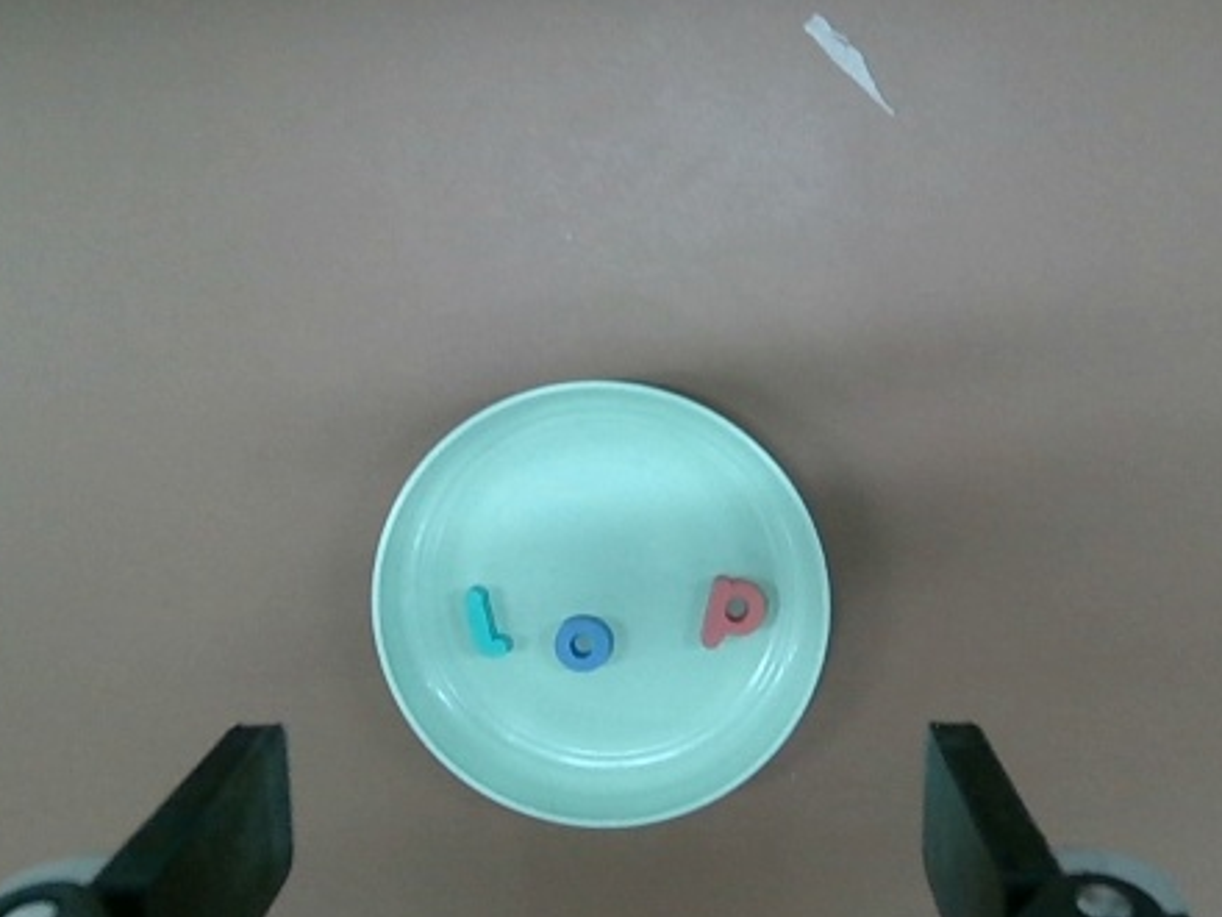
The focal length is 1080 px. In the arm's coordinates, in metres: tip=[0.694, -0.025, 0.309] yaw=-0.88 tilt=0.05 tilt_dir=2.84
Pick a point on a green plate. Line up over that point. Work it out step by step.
Green plate: at (598, 482)
Where the gripper would land: (681, 408)
Error right in the picture ~ -0.038 m
Error up in the picture ~ -0.036 m
Picture right, in the arm's axes = (cos(yaw), sin(yaw)) = (cos(-0.88), sin(-0.88)) = (0.637, -0.771)
Picture up, in the arm's axes = (-sin(yaw), cos(yaw)) = (0.771, 0.637)
Move = error right * picture right + error up * picture up = -0.038 * (0.637, -0.771) + (-0.036) * (0.771, 0.637) = (-0.052, 0.006) m
Goal = tip + move = (0.694, -0.025) + (-0.052, 0.006) = (0.642, -0.019) m
Length of the move = sqrt((-0.052)**2 + 0.006**2) = 0.052 m
Lined up before the move (within 0.02 m)? 0.052 >= 0.02, so no
